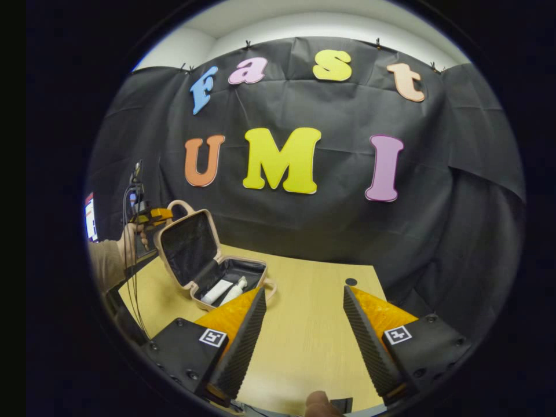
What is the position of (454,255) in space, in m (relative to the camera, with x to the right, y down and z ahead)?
(0.913, 0.251, 0.643)

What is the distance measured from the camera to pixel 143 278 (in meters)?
0.68

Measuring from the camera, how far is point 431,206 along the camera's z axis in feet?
2.36

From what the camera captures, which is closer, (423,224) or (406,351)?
(406,351)

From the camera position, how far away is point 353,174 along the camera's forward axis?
771mm

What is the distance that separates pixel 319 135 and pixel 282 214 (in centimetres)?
44.9

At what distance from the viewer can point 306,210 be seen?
87.2cm

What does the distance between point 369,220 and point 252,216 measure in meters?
0.57

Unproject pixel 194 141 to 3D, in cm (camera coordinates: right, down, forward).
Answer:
(-51.8, -47.1, 102.3)

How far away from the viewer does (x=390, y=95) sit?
640 millimetres

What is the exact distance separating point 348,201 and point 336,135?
13.57 inches

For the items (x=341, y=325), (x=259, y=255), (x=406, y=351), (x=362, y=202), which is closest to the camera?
(x=406, y=351)

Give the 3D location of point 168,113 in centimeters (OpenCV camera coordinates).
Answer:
(-83.5, -81.8, 106.6)

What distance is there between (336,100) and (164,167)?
3.857ft

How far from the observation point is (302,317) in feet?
1.80

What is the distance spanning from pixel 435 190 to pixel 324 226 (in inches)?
24.07

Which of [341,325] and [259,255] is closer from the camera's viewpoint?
[341,325]

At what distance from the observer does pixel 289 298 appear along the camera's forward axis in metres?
0.66

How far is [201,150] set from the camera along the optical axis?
1.02 metres

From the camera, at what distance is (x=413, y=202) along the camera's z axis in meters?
0.74

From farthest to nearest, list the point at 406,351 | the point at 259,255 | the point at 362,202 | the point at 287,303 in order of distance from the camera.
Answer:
the point at 259,255 > the point at 362,202 > the point at 287,303 > the point at 406,351

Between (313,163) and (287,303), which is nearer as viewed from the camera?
(287,303)

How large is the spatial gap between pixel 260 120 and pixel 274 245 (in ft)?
2.39
